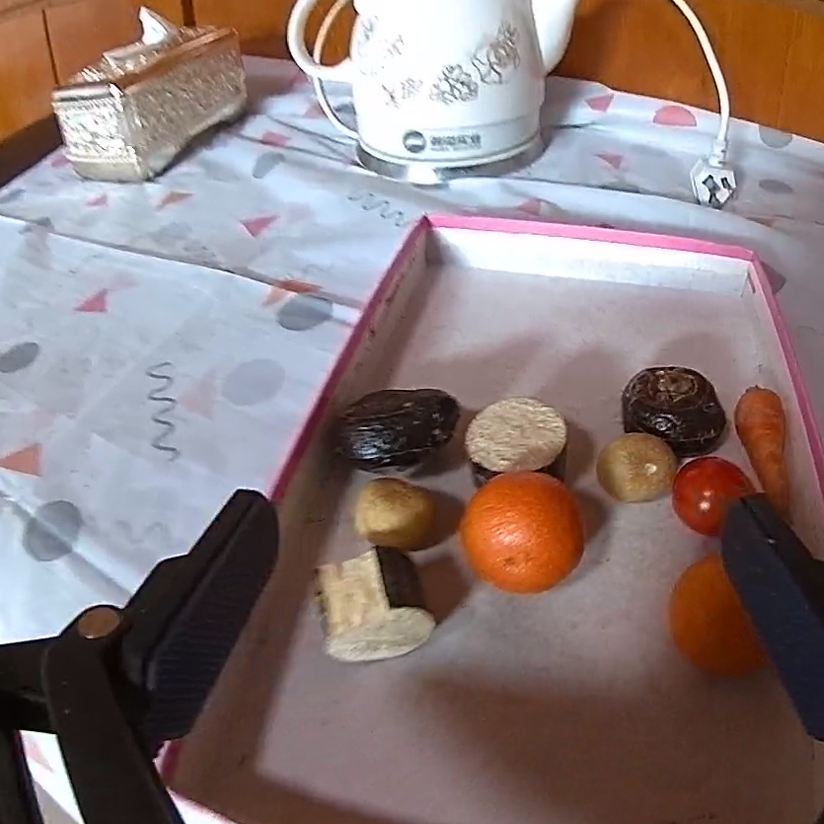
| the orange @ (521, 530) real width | 3.9 cm |
